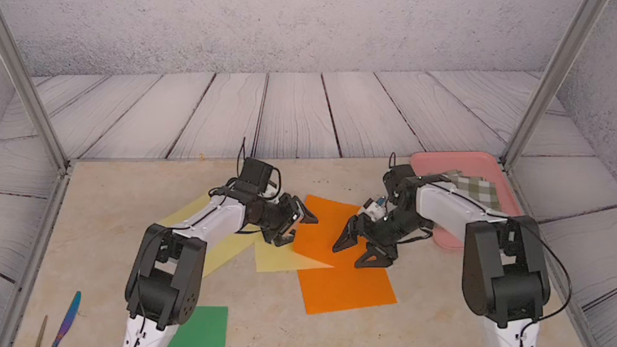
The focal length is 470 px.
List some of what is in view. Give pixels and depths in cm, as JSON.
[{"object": "green paper sheet front", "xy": [196, 342], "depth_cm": 70.8}, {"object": "iridescent blue knife", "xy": [71, 315], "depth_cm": 96.2}]
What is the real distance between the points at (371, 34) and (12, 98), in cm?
80.3
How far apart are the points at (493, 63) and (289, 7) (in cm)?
48.1
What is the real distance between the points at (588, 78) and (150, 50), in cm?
92.3
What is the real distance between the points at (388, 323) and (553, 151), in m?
0.581
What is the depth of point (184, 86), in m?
1.112
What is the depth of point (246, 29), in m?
1.001
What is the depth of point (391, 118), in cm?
118.2
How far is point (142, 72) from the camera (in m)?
1.078
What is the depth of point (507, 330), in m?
0.624
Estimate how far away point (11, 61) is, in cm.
101.9
